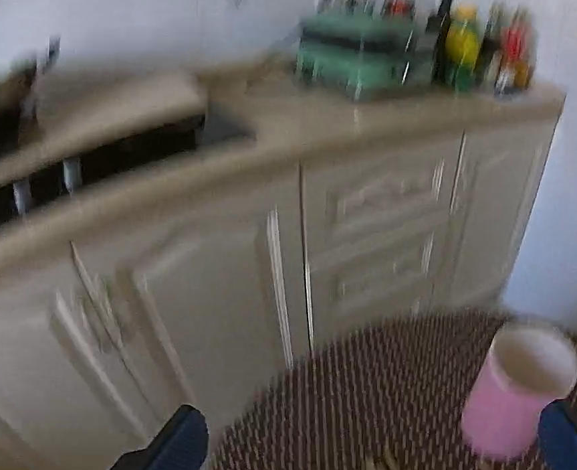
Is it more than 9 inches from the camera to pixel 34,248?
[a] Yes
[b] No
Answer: a
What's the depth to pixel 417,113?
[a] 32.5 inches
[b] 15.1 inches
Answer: a
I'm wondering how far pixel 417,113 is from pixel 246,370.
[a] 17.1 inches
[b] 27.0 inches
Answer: b
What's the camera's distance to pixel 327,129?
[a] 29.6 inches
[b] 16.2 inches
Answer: a
